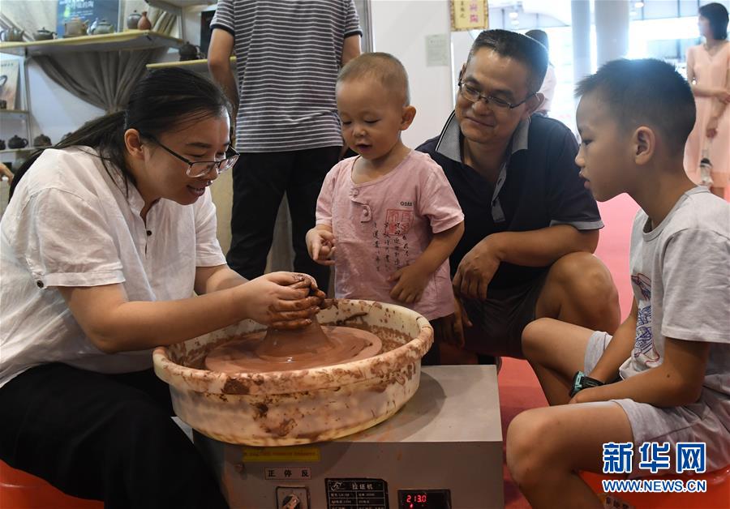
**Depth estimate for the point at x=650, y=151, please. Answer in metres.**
1.65 m

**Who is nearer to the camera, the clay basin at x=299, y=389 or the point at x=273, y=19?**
the clay basin at x=299, y=389

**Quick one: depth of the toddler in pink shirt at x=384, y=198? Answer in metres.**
2.06 m

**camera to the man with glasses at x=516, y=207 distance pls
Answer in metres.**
2.18 m

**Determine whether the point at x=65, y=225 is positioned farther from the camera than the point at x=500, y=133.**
nope

